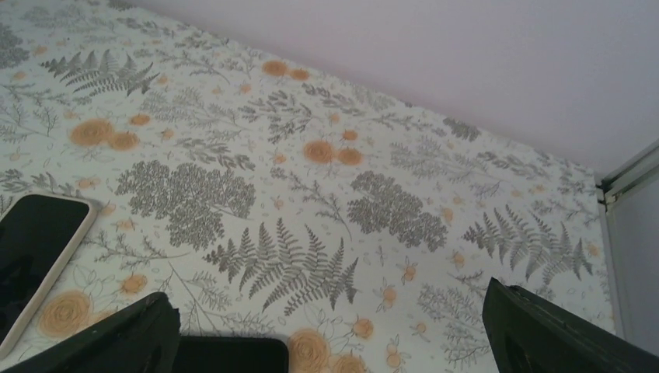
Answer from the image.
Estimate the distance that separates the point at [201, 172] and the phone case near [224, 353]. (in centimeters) 20.3
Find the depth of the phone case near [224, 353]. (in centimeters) 28.4
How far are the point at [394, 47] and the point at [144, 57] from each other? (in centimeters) 37.1
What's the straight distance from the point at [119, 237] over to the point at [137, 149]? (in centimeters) 11.7
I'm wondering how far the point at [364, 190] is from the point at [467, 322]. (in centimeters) 18.0
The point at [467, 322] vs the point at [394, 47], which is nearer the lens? point at [467, 322]
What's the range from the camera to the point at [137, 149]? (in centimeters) 39.9
